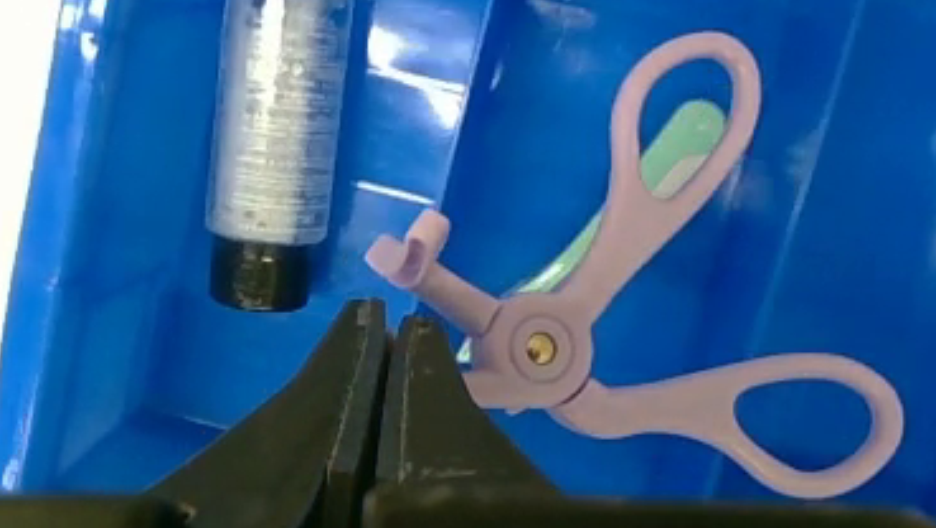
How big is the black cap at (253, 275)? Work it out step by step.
Actual span ≈ 2.7 cm
Opposite edges: (212, 270), (307, 282)
Apparent span = √((307 - 212)² + (282 - 270)²) = 96 px
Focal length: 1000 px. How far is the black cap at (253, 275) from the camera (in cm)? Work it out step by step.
Distance from the camera = focal length · actual span / apparent span = 1000 · 2.7 / 96 = 28.1 cm
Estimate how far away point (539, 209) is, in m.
0.299
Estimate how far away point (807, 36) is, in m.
0.264
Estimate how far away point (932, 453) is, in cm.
29.9
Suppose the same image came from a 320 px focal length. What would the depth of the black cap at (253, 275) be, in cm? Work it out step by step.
Distance from the camera = focal length · actual span / apparent span = 320 · 2.7 / 96 = 9.0 cm
